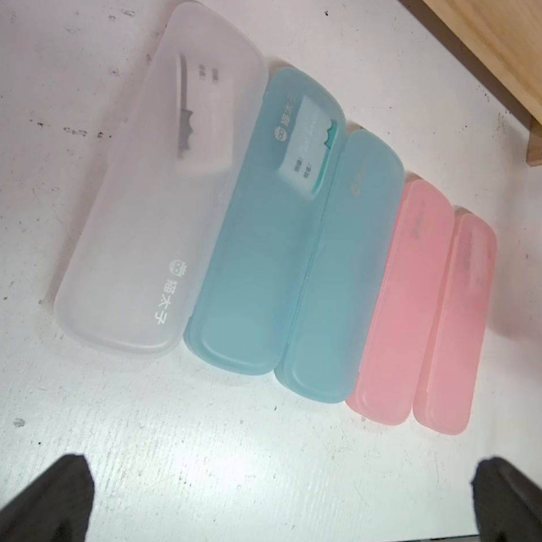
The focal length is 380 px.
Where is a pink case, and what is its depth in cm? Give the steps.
Location: (406, 304)
Edge pixels: (374, 420), (437, 189)
Apparent span = sqrt((437 - 374)^2 + (420 - 189)^2) = 239 px
Real span: about 22.0 cm
Depth = focal length * real span / apparent span = 380 * 22.0 / 239 = 35.0 cm
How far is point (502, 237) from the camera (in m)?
0.48
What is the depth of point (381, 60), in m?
0.37
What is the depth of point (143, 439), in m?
0.24
